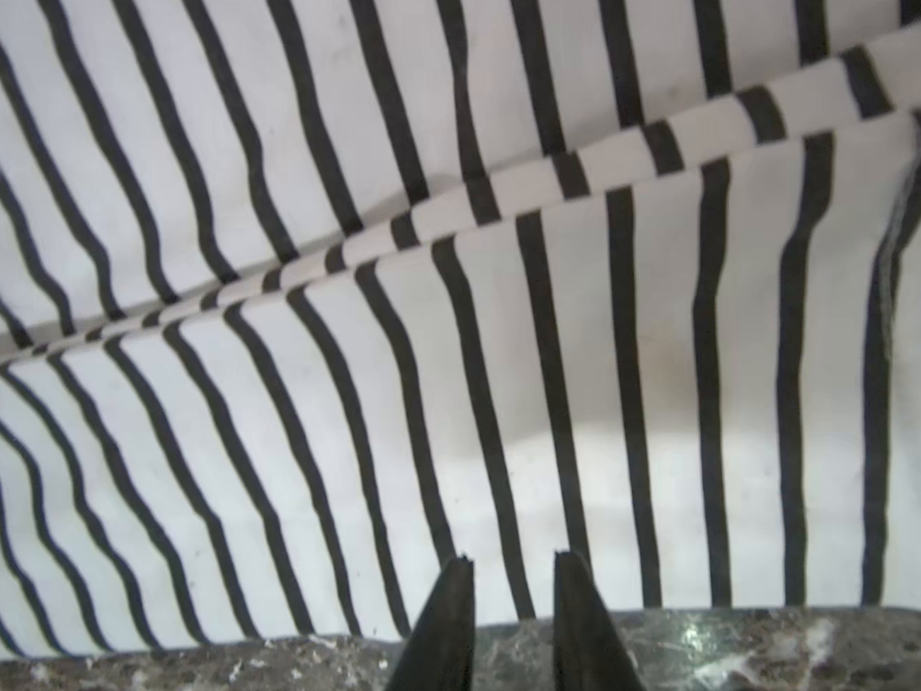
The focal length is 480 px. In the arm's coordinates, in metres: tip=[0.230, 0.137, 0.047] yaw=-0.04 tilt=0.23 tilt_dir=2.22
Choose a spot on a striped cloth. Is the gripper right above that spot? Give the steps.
Striped cloth: pixel (389, 231)
Where the gripper would land: (530, 461)
Error right in the picture ≈ -0.035 m
Error up in the picture ≈ 0.059 m
Picture right, in the arm's axes = (cos(yaw), sin(yaw)) = (cos(-0.04), sin(-0.04)) = (0.999, -0.040)
Picture up, in the arm's axes = (-sin(yaw), cos(yaw)) = (0.040, 0.999)
Move = error right · picture right + error up · picture up = -0.035 · (0.999, -0.040) + 0.059 · (0.040, 0.999) = (-0.033, 0.060) m
Target = tip + move = (0.230, 0.137) + (-0.033, 0.060) = (0.197, 0.197) m
Distance to move = √((-0.033)² + 0.060²) = 0.068 m
Lined up (within 0.02 m)? 0.068 ≥ 0.02, so no
